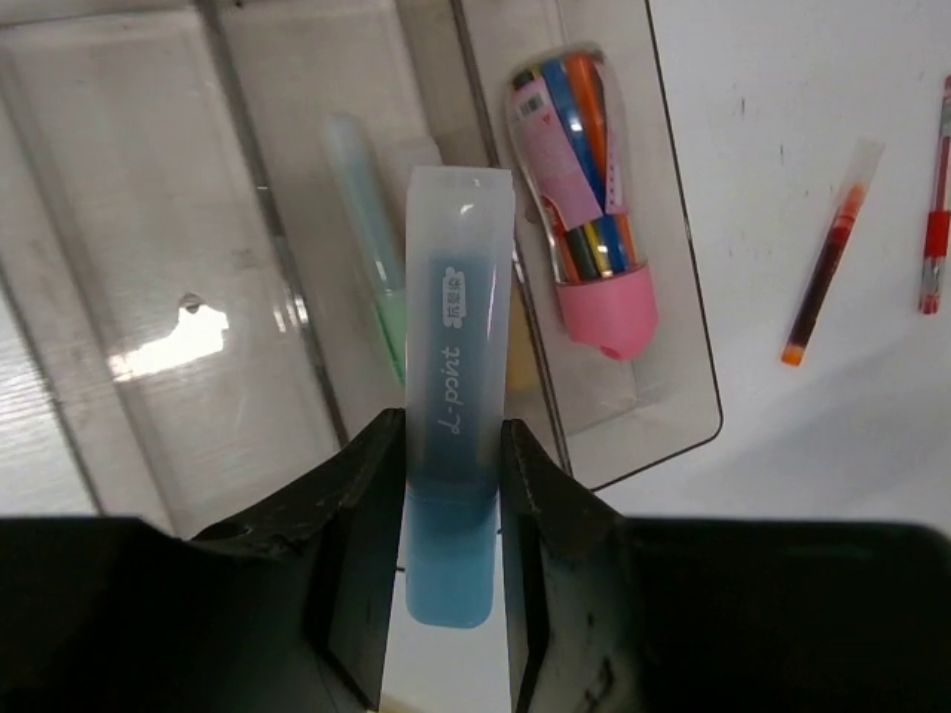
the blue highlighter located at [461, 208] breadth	0.9 inches.
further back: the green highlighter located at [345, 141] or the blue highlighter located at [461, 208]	The green highlighter.
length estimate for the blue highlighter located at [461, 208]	4.5 inches.
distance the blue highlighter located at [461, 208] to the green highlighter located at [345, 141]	5.7 inches.
